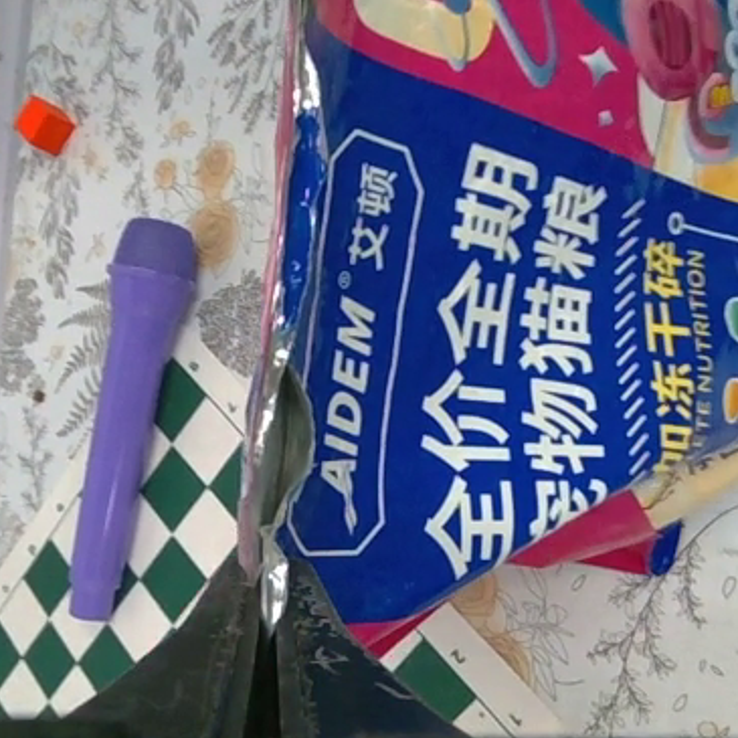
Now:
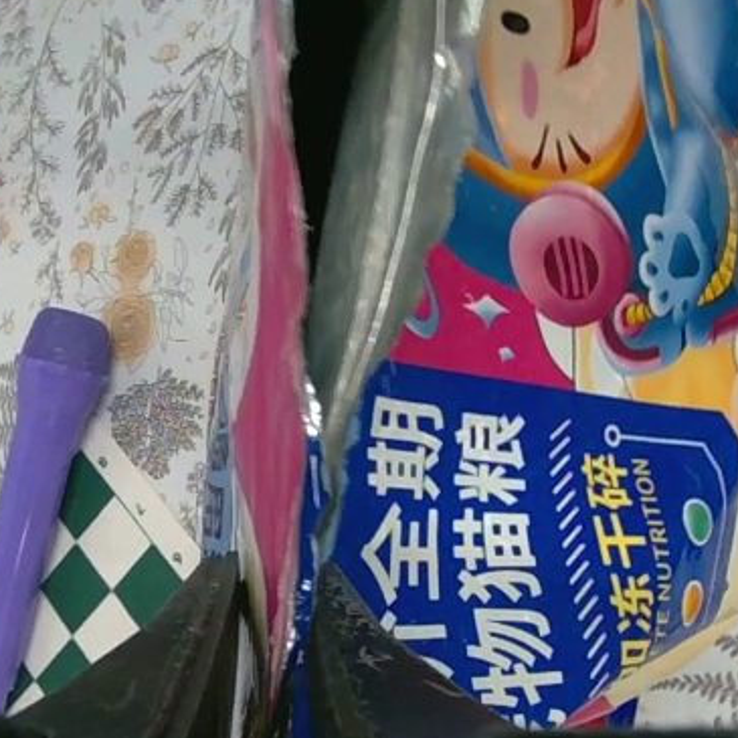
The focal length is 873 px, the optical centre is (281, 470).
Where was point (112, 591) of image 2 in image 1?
[207, 487]
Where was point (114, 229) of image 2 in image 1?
[194, 143]
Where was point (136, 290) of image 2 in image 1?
[218, 198]
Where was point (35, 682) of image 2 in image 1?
[140, 581]
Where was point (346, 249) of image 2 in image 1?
out of view
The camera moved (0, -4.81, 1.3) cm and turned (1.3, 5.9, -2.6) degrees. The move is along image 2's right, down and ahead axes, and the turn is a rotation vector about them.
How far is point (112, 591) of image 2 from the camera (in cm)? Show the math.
Match in image 1: (207, 487)
Lens distortion: small
Corrected for the turn = (207, 487) rotated by (-1.3, -5.9, 2.6) degrees = (114, 502)
Parallax in y = 502 − 591 = -89 px
Pixels from centre = 502 − 470 = 32 px
Depth = (focal length × move down − pixels from centre × move ahead) / parallax = (873 × (-4.81) − 32 × 1.3) / (-89) = (-4199.13 − 41.6) / (-89) = -4240.73 / (-89) = 47.6 cm
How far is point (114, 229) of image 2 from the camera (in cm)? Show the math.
Match in image 1: (194, 143)
Lens distortion: small
Corrected for the turn = (194, 143) rotated by (-1.3, -5.9, 2.6) degrees = (118, 155)
Parallax in y = 155 − 229 = -74 px
Pixels from centre = 155 − 470 = -315 px
Depth = (focal length × move down − pixels from centre × move ahead) / parallax = (873 × (-4.81) − (-315) × 1.3) / (-74) = (-4199.13 − (-409.5)) / (-74) = -3789.63 / (-74) = 51.2 cm
